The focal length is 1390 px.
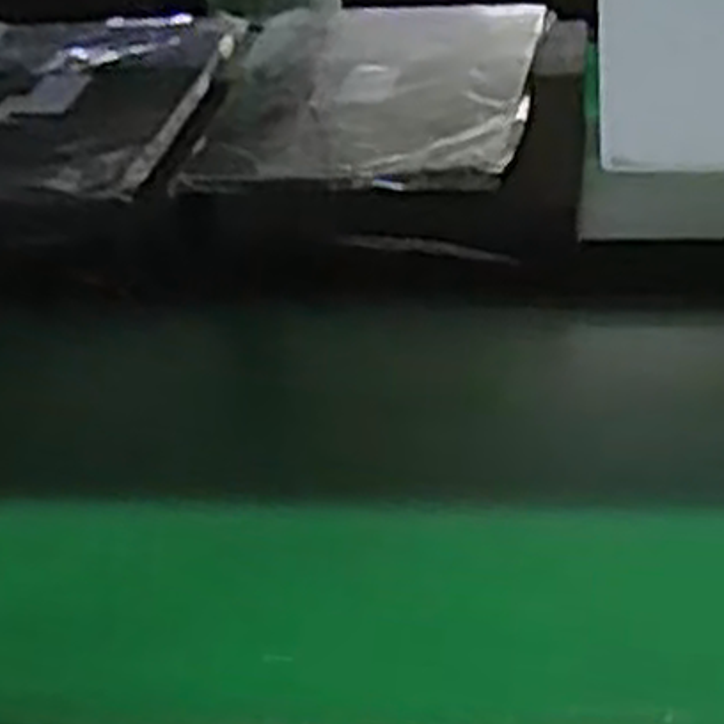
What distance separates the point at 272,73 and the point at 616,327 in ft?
0.82

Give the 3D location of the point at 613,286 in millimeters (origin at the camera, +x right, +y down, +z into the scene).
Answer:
(147, -43, 812)

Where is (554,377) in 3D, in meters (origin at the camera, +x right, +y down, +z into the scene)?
(0.115, 0.009, 0.822)

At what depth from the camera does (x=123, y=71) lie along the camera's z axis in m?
0.88

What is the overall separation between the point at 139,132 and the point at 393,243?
0.15 metres

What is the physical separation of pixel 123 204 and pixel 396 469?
0.21m

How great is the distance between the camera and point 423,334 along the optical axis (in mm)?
807

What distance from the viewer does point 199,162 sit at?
0.76m

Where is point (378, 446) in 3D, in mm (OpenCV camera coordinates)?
(11, 50, 814)

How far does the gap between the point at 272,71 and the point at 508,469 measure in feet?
0.89

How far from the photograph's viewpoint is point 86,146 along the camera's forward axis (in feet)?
2.57

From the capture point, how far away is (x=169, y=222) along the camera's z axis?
74.6cm

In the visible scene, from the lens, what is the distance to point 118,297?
744 millimetres

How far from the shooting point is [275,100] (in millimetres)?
819

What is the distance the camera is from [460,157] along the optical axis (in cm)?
73.6

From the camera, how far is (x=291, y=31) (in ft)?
2.98
